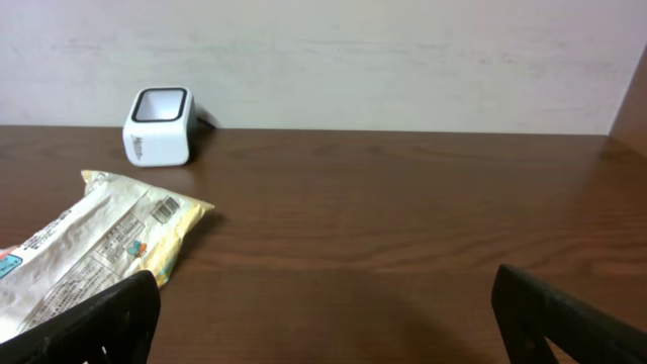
Question: Please tell me the depth of the barcode at (167, 208) as seen from the camera.
Answer: The depth of the barcode at (167, 208) is 29.4 cm.

Question: Where is the barcode at (167, 208) left-right relative to the gripper fingers, and how far?
Answer: The left/right displacement of the barcode at (167, 208) relative to the tool tip is 13.9 cm to the left.

